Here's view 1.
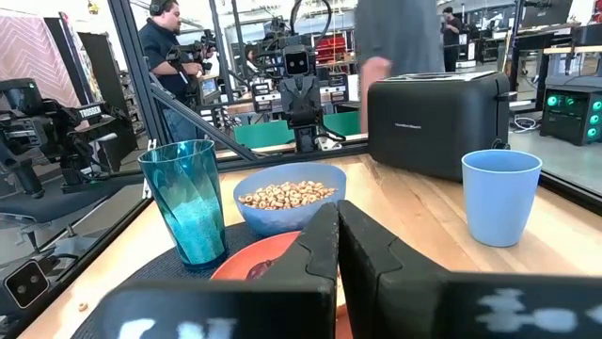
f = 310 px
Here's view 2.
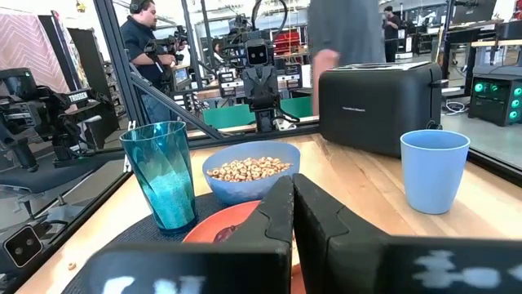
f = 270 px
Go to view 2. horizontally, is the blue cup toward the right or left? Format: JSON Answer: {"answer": "right"}
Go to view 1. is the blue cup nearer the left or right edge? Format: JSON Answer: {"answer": "right"}
